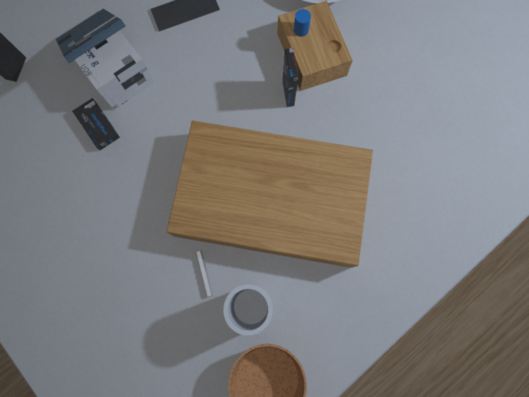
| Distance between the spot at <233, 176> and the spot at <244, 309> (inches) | 5 inches |
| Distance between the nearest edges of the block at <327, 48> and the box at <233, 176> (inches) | 3 inches |
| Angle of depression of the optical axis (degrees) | 78 degrees |
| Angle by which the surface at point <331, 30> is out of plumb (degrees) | 90 degrees |
